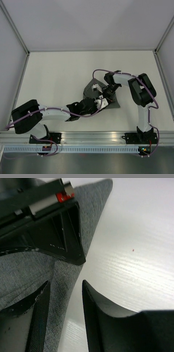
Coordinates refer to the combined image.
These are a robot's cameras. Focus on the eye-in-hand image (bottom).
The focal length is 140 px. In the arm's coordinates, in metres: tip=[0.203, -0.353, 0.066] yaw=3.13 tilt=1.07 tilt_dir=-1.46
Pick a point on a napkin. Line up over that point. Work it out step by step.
Napkin: at (13, 268)
Going straight down, the gripper lands at: (73, 285)
Gap right in the picture ≈ -0.096 m
Gap up in the picture ≈ 0.028 m
Picture right, in the arm's axes = (cos(yaw), sin(yaw)) = (cos(3.13), sin(3.13)) = (-1.000, 0.012)
Picture up, in the arm's axes = (-sin(yaw), cos(yaw)) = (-0.012, -1.000)
Move = gap right × picture right + gap up × picture up = -0.096 × (-1.000, 0.012) + 0.028 × (-0.012, -1.000) = (0.096, -0.029) m
New position = tip + move = (0.203, -0.353) + (0.096, -0.029) = (0.299, -0.382) m
Distance to move = √(0.096² + (-0.029)²) = 0.100 m
Lined up before moving (within 0.02 m)? 0.100 ≥ 0.02, so no
